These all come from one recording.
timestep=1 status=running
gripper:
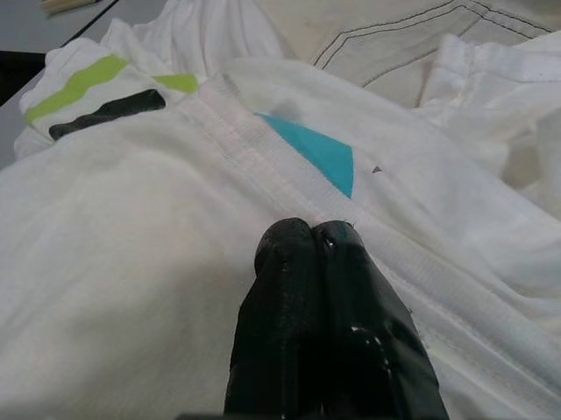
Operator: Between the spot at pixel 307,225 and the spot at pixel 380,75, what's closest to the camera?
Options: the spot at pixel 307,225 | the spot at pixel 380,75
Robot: the spot at pixel 307,225
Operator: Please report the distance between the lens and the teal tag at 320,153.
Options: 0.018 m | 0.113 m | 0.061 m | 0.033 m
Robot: 0.113 m
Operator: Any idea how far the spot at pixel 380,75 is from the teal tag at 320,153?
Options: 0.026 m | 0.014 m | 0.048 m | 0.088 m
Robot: 0.088 m
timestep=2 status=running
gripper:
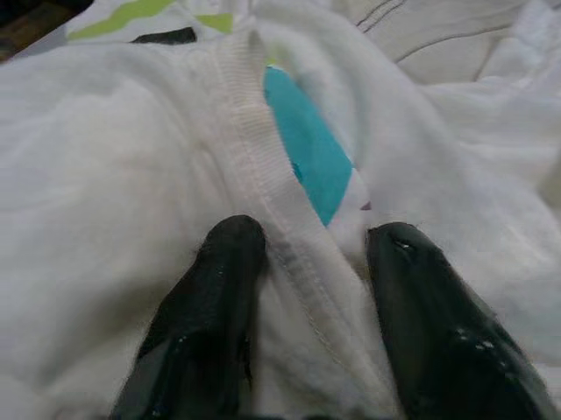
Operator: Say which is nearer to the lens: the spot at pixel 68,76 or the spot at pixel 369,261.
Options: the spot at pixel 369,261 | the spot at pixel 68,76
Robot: the spot at pixel 369,261
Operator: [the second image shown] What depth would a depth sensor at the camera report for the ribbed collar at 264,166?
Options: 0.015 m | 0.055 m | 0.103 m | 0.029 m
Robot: 0.103 m
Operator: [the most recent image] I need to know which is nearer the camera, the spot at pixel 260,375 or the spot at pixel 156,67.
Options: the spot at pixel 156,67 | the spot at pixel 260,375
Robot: the spot at pixel 260,375
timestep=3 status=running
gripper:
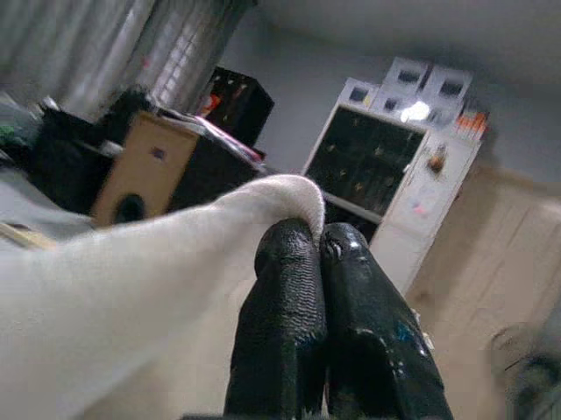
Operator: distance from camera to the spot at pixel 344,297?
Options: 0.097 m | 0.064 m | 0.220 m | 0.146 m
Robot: 0.064 m
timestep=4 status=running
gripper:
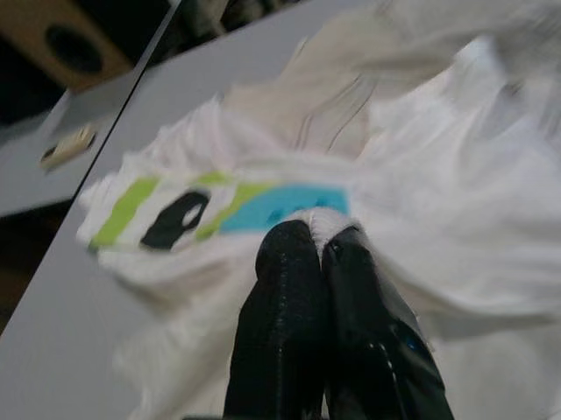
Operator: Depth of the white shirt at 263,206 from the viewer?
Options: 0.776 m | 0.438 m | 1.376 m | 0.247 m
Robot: 0.247 m
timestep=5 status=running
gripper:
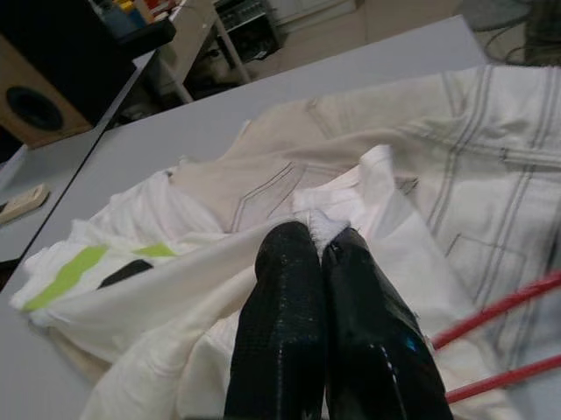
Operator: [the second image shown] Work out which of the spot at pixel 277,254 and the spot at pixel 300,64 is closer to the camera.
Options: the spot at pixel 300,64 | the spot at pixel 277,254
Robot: the spot at pixel 277,254
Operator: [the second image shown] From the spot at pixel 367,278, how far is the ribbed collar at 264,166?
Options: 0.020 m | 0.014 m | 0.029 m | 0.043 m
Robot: 0.043 m
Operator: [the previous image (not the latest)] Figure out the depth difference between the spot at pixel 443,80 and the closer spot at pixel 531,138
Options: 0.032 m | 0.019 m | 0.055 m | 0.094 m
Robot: 0.055 m
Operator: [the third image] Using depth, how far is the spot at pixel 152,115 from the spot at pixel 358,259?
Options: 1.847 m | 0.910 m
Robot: 0.910 m
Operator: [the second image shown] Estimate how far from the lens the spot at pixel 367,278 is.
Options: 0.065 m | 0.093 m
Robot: 0.093 m
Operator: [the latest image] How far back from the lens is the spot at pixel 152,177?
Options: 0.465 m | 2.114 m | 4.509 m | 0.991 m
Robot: 0.465 m
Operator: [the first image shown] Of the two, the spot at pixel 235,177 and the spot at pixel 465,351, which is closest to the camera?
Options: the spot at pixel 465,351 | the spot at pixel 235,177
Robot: the spot at pixel 465,351
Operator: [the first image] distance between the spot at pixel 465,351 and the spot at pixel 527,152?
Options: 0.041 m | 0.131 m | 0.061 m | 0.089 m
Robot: 0.089 m
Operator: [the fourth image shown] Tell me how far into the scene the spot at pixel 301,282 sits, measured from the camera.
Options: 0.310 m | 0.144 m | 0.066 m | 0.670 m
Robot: 0.066 m
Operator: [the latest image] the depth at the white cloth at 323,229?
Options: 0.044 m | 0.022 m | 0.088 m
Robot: 0.088 m
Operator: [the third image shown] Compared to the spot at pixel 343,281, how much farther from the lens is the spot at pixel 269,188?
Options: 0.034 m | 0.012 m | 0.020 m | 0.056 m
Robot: 0.034 m
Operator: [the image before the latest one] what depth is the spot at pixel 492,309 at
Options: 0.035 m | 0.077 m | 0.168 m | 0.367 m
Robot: 0.168 m
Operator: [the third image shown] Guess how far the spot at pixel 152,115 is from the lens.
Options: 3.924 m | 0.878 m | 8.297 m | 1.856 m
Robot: 0.878 m
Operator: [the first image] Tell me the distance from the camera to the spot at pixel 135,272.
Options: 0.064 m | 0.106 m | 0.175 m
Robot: 0.106 m
